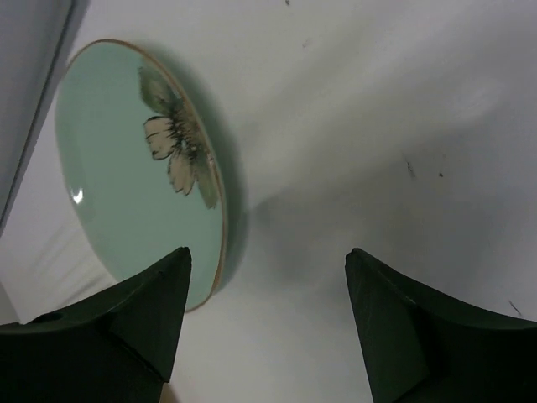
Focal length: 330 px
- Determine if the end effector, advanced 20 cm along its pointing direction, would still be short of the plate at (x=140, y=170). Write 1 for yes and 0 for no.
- 0
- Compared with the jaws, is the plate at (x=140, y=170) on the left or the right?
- Left, as far as I can tell.
